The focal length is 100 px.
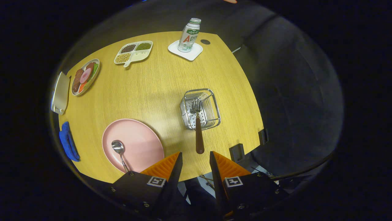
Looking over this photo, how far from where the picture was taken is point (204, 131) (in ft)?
1.031

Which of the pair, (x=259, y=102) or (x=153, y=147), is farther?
(x=259, y=102)

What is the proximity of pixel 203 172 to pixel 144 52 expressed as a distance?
58.1cm

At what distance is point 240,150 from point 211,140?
0.132 metres

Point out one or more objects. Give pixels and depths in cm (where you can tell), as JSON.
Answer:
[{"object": "metal spoon", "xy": [119, 152]}, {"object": "pink plate", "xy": [138, 141], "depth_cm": 23.3}, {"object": "blue cloth", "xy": [69, 141]}, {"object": "round wooden table", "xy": [159, 80], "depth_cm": 30.3}, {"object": "wire cutlery holder", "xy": [200, 108]}, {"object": "fork", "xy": [199, 130]}]

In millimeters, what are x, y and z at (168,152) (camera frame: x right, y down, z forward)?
(-91, 137, 262)

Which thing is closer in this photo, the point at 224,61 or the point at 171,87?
the point at 171,87

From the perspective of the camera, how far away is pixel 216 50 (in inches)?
17.06

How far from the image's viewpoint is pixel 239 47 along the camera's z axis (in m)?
0.602

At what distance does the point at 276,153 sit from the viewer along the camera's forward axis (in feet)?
2.395

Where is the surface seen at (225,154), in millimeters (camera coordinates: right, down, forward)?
(96, 175, 320)

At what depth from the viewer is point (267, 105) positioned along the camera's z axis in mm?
664

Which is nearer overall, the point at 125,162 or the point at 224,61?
the point at 125,162

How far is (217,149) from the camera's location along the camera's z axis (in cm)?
31.4

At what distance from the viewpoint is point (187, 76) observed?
13.46 inches

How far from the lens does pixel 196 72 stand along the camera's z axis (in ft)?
1.174

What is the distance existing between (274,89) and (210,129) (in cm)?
61.7

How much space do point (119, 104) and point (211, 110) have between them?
30.5 cm
